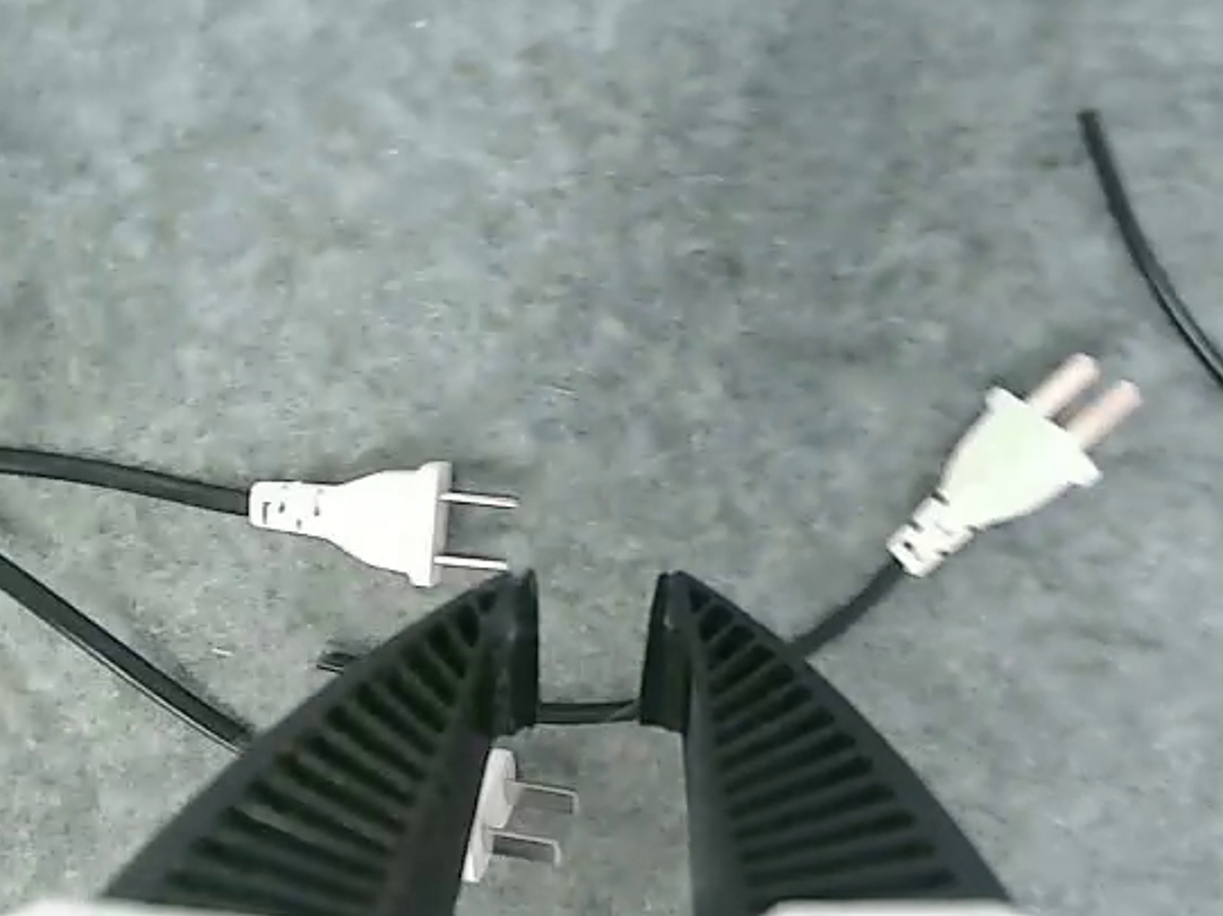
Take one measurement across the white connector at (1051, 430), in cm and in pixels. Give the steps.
Actual size ≈ 4.7 cm
Endpoints: (922, 502), (1134, 386)
Apparent size = √((1134 − 922)² + (502 − 386)²) = 242 px
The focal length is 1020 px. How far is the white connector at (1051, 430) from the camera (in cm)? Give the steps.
Depth = focal length × actual size ÷ apparent size = 1020 × 4.7 ÷ 242 = 19.8 cm
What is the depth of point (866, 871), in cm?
8.4
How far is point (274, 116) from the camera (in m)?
0.207
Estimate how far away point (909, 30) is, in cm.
20.3
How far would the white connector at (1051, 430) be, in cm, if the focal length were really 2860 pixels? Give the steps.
Depth = focal length × actual size ÷ apparent size = 2860 × 4.7 ÷ 242 = 55.5 cm
